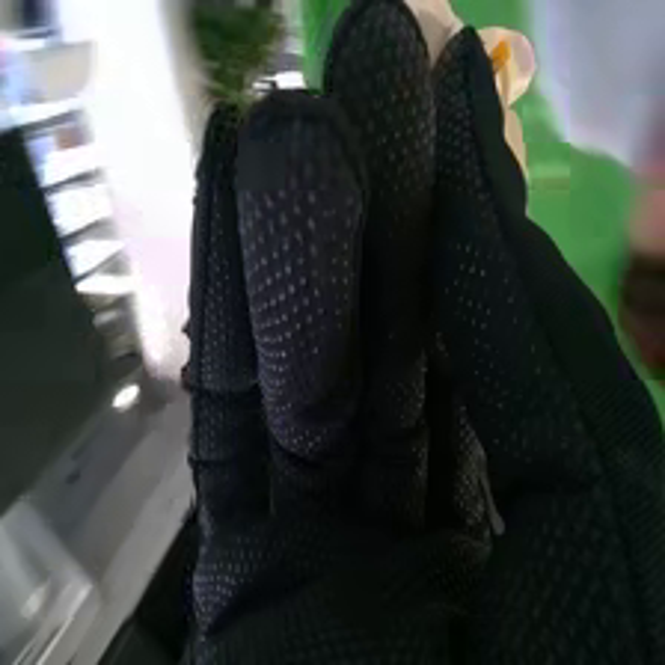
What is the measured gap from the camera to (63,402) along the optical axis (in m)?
0.729

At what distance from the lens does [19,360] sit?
653 millimetres

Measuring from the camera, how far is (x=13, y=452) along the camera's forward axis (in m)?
0.641

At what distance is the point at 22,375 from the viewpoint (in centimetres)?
65.6

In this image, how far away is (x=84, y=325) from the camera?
2.553 feet

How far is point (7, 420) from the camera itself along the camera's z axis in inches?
24.93

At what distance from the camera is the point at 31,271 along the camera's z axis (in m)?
0.678

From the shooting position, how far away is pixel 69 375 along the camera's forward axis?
29.21 inches

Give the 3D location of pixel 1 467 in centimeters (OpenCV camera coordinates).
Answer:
(-62.7, 14.5, 62.5)

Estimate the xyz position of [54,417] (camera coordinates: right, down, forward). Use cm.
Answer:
(-60.2, 10.5, 71.2)

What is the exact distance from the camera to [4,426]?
62.9cm

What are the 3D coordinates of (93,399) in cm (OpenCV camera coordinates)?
(-57.8, 9.3, 79.3)
